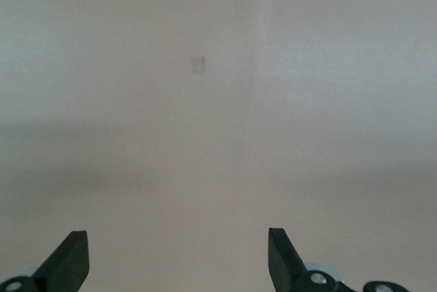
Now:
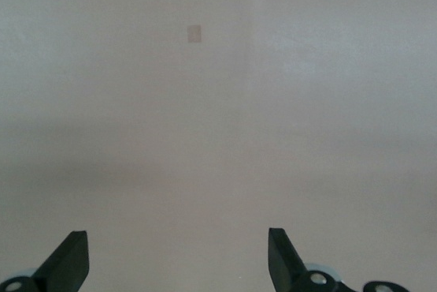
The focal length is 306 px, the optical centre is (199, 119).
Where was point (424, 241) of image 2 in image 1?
[432, 269]
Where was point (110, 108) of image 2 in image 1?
[114, 139]
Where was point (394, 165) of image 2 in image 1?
[400, 192]
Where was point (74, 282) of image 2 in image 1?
on the gripper
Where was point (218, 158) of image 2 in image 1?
[223, 188]
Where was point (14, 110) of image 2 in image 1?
[16, 142]
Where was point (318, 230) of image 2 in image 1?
[325, 260]
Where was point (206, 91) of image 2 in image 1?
[211, 122]
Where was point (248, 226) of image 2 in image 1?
[254, 256]
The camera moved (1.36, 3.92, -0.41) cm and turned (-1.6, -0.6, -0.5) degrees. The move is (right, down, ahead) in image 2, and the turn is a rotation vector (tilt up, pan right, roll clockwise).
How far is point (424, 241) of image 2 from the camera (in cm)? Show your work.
In image 1: (432, 269)
Lens distortion: small
With the camera's turn undone = (432, 269) rotated by (1.6, 0.6, 0.5) degrees = (433, 262)
Disparity in y = 262 − 241 = 21 px
Pixels from centre = 262 − 119 = 143 px
Depth = (focal length × move down − pixels from centre × move ahead) / disparity = (306 × 3.92 − 143 × (-0.41)) / 21 = (1199.52 − (-58.63)) / 21 = 1258.15 / 21 = 59.9 cm
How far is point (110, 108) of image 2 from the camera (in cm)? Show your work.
In image 1: (114, 139)
Lens distortion: small
With the camera's turn undone = (114, 139) rotated by (1.6, 0.6, 0.5) degrees = (117, 130)
Disparity in y = 130 − 108 = 22 px
Pixels from centre = 130 − 119 = 11 px
Depth = (focal length × move down − pixels from centre × move ahead) / disparity = (306 × 3.92 − 11 × (-0.41)) / 22 = (1199.52 − (-4.51)) / 22 = 1204.03 / 22 = 54.7 cm
